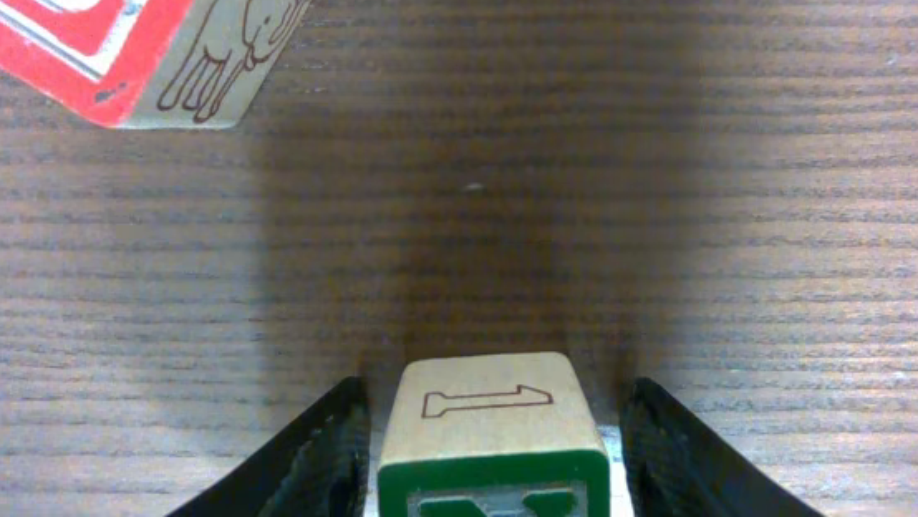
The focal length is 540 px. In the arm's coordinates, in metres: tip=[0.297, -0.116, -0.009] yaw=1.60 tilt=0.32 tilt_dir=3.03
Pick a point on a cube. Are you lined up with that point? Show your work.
Cube: pixel (492, 441)
Spot straight below the gripper: (485, 409)
Gap right in the image ~ 0.000 m
Gap up in the image ~ 0.009 m, ignoring height (the point only appears below the landing spot because of the viewpoint)
Image right, in the arm's axes = (cos(yaw), sin(yaw)) = (cos(1.60), sin(1.60)) = (-0.029, 1.000)
Image up, in the arm's axes = (-sin(yaw), cos(yaw)) = (-1.000, -0.029)
Move = gap right * image right + gap up * image up = 0.000 * (-0.029, 1.000) + 0.009 * (-1.000, -0.029) = (-0.009, 0.000) m
Goal = tip + move = (0.297, -0.116) + (-0.009, 0.000) = (0.288, -0.116) m
Length of the move = sqrt((-0.009)**2 + 0.000**2) = 0.009 m
Lined up (within 0.02 m)? 0.009 < 0.02, so yes
